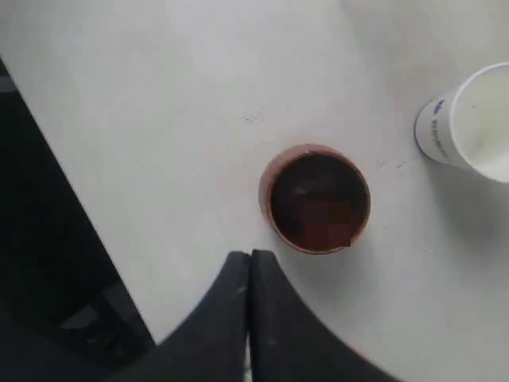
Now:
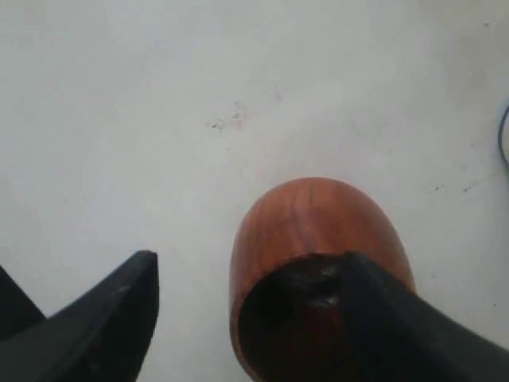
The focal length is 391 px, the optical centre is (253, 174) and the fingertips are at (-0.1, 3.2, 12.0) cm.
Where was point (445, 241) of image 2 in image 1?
[389, 201]
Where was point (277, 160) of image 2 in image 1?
[285, 141]
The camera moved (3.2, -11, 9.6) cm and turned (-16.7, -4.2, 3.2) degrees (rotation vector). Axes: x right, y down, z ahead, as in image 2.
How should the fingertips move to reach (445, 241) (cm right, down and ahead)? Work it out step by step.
Same point in image 1: (389, 201)
Lens distortion: small
Corrected for the turn = (389, 201) rotated by (16.7, 4.2, -3.2) degrees = (424, 76)
Shift in y = 76 - 241 = -165 px
Pixels from centre = 76 - 174 = -98 px
Depth = (focal length * move down - pixels from centre * move ahead) / shift = (391 * (-11) - (-98) * 9.6) / (-165) = (-4301 - (-940.8)) / (-165) = -3360.2 / (-165) = 20.4 cm
Right of the camera = (x - centre x) * depth / focal length = (445 - 253) * 20.4 / 391 = 10.0 cm
Down from the camera = (y - centre y) * depth / focal length = (241 - 174) * 20.4 / 391 = 3.5 cm
From the fingertips = (right, down, depth) - fingertips = (10.0, 3.5, 20.4) - (-0.1, 3.2, 12.0) = (10.1, 0.3, 8.4) cm
Between the fingers? no
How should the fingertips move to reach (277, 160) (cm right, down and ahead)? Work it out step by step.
Same point in image 1: (285, 141)
Lens distortion: small
Corrected for the turn = (285, 141) rotated by (16.7, 4.2, -3.2) degrees = (312, 16)
Shift in y = 16 - 160 = -144 px
Pixels from centre = 16 - 174 = -158 px
Depth = (focal length * move down - pixels from centre * move ahead) / shift = (391 * (-11) - (-158) * 9.6) / (-144) = (-4301 - (-1516.8)) / (-144) = -2784.2 / (-144) = 19.3 cm
Right of the camera = (x - centre x) * depth / focal length = (277 - 253) * 19.3 / 391 = 1.2 cm
Down from the camera = (y - centre y) * depth / focal length = (160 - 174) * 19.3 / 391 = -0.7 cm
From the fingertips = (right, down, depth) - fingertips = (1.2, -0.7, 19.3) - (-0.1, 3.2, 12.0) = (1.3, -3.9, 7.3) cm
Between the fingers? no
